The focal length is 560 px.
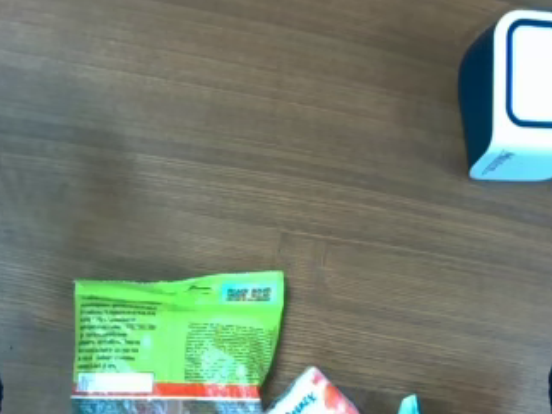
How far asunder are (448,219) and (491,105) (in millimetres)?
99

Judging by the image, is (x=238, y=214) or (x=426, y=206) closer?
(x=238, y=214)

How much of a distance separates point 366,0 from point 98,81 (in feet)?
0.84

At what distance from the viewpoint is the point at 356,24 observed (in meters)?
0.50

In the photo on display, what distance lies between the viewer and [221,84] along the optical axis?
18.04 inches

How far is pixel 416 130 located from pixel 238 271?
19.9 cm

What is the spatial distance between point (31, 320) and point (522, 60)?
407 millimetres

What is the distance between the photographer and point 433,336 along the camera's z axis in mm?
430

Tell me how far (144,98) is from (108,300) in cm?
16.5

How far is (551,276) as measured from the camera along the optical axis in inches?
18.29

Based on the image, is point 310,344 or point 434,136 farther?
point 434,136

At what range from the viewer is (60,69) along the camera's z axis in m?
0.44

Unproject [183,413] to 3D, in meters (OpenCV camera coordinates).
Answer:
(-0.058, 0.130, 0.357)

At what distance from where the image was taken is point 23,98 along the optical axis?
42.4 centimetres

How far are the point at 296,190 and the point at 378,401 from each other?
0.550 feet

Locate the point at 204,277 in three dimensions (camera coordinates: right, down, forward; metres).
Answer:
(-0.049, 0.048, 0.387)

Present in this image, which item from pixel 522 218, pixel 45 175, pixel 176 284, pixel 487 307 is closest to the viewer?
pixel 176 284

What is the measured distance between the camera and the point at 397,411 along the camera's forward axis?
0.41m

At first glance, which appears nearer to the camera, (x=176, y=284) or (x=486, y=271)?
(x=176, y=284)

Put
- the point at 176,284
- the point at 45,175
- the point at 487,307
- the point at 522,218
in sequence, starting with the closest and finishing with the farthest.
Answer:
the point at 176,284, the point at 45,175, the point at 487,307, the point at 522,218

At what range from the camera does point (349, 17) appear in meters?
0.50

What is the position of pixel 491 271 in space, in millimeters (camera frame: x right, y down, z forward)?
(176, 52, 455)

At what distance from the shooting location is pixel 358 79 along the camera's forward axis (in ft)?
1.59
